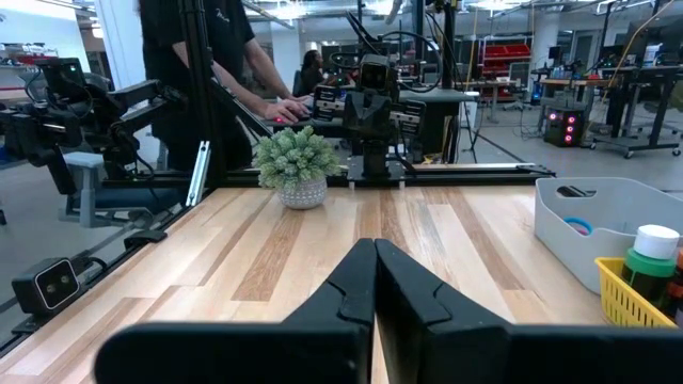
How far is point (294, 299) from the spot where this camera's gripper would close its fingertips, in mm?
313

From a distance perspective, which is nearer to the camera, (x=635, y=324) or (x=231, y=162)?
(x=635, y=324)

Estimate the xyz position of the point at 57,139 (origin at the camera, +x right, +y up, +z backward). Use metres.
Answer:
(-0.532, 0.101, -0.641)

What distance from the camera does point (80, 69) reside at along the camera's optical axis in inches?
29.38

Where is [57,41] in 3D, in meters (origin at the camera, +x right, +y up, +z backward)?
(-3.168, 1.694, -3.818)

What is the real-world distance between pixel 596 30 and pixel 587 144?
1.404 m

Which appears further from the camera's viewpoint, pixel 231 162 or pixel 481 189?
pixel 231 162

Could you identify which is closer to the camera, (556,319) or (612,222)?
(556,319)

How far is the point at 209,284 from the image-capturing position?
0.430m

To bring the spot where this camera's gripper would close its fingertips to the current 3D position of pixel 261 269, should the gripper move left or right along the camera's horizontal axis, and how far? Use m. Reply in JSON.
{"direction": "left", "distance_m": 0.117}

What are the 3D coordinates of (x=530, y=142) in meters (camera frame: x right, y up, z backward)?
(2.482, 0.666, -4.517)

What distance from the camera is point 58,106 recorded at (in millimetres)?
695

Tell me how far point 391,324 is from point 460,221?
21.07 inches

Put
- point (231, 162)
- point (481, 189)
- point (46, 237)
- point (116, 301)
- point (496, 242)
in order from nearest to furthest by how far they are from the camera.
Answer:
1. point (116, 301)
2. point (496, 242)
3. point (481, 189)
4. point (231, 162)
5. point (46, 237)

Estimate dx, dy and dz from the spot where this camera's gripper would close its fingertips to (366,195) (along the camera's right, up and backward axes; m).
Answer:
(0.040, 0.013, -0.595)

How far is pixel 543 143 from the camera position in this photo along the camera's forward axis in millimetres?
4435

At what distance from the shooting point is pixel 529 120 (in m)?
4.689

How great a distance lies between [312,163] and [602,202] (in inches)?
18.11

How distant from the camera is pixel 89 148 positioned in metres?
0.770

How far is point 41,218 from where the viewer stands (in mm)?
2736

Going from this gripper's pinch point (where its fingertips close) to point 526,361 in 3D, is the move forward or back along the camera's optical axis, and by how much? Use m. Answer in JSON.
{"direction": "back", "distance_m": 0.073}

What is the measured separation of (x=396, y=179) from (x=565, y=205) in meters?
0.316

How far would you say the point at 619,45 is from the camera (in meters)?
3.992

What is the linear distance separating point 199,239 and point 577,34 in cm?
533.0

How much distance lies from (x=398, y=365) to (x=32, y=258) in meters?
2.854

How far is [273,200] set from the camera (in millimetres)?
701

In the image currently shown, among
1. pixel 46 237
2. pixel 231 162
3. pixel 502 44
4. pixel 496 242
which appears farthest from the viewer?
pixel 502 44
